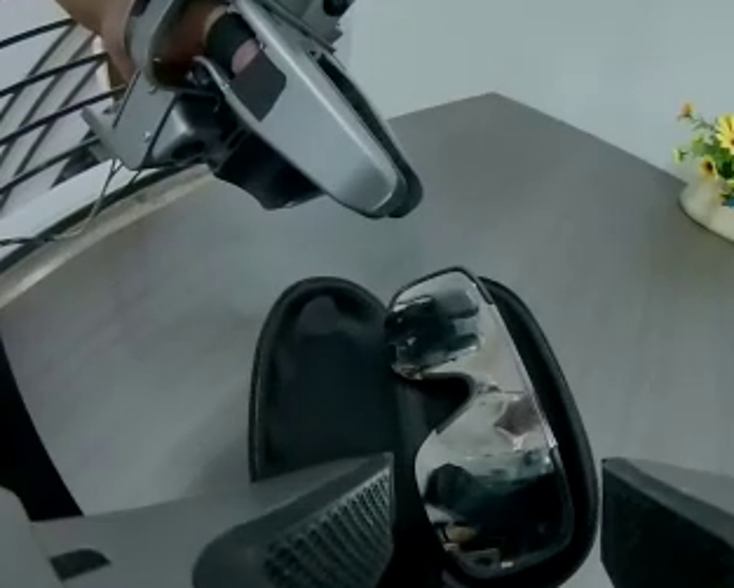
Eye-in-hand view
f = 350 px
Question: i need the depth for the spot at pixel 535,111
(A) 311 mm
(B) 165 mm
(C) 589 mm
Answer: (C)

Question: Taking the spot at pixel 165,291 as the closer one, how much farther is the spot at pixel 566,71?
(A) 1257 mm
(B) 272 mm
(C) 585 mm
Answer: (B)

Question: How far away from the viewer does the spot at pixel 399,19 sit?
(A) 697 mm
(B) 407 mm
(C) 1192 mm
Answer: (A)

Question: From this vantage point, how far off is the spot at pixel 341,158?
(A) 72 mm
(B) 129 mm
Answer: (B)

